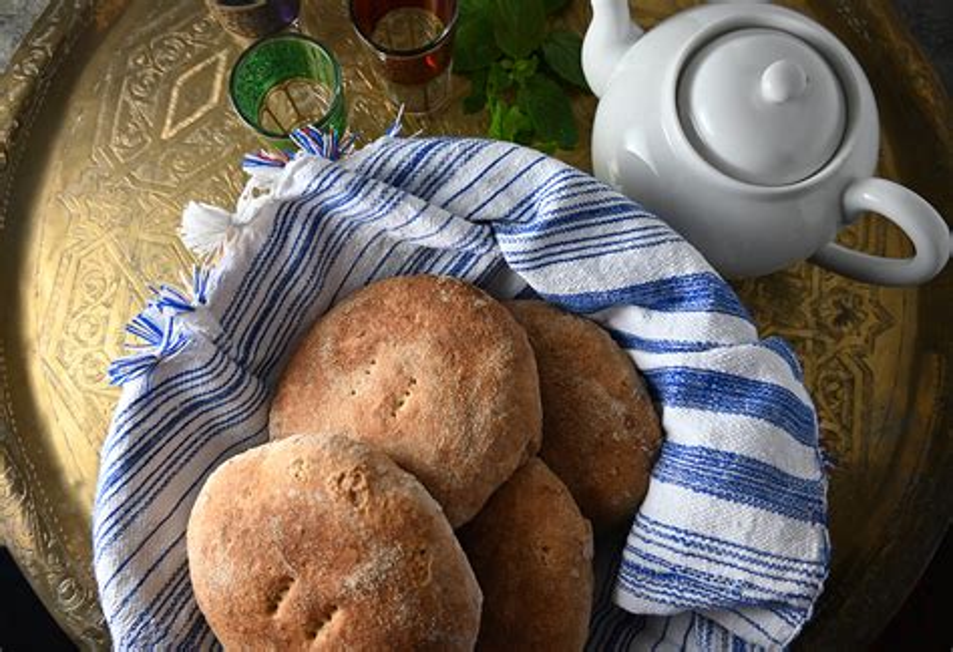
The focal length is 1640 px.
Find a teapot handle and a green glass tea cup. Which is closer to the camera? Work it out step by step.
Teapot handle: pixel (905, 220), depth: about 75.9 cm
Green glass tea cup: pixel (288, 87), depth: about 93.6 cm
Comparison: 75.9 < 93.6
Closer to the camera: teapot handle
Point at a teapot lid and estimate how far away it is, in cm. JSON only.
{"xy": [763, 107], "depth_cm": 74.5}
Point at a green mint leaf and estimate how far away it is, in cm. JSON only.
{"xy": [549, 111], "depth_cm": 88.8}
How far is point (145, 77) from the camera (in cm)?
95.8
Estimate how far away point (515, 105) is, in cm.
90.0
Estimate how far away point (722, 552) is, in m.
0.752
